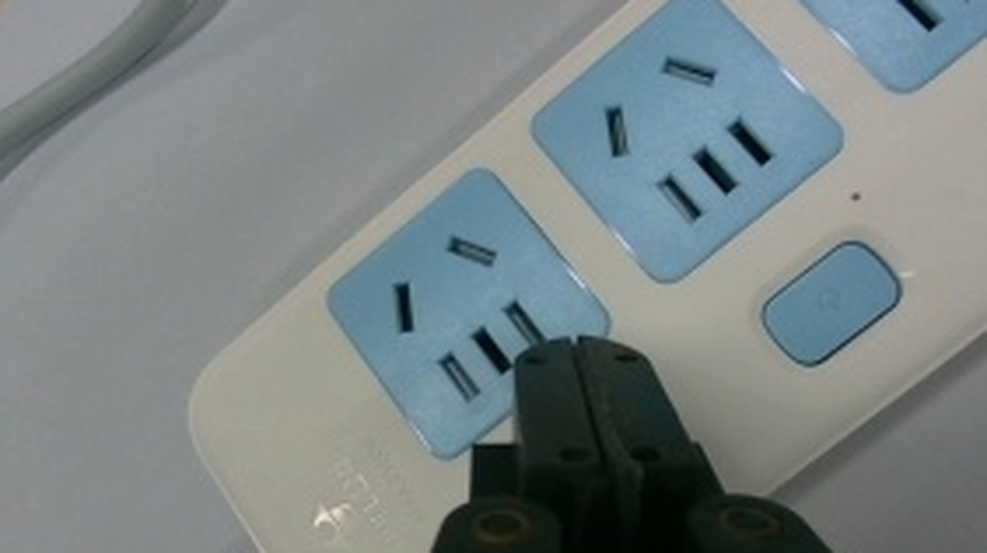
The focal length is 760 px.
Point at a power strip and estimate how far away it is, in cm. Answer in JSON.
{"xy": [873, 113], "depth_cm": 10.7}
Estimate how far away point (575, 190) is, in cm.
11.5
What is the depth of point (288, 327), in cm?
12.4
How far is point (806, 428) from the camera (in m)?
0.106
